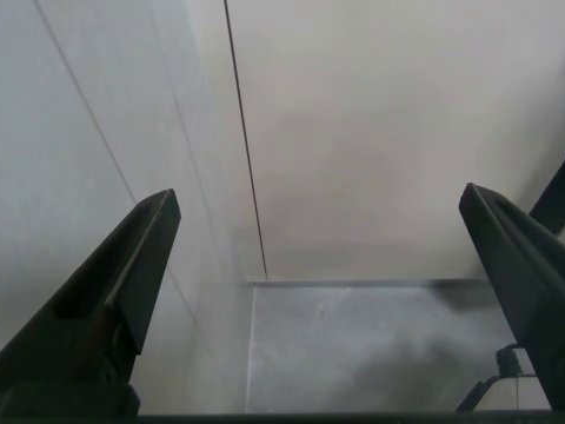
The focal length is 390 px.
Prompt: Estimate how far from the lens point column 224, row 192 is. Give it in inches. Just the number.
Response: 18.1

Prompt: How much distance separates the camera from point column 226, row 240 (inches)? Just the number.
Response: 19.5

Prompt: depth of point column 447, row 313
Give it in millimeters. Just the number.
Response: 709

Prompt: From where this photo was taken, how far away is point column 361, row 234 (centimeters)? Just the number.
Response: 56.7

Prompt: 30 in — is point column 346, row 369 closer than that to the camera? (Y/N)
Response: Y

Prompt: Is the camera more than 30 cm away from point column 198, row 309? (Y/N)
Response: Y

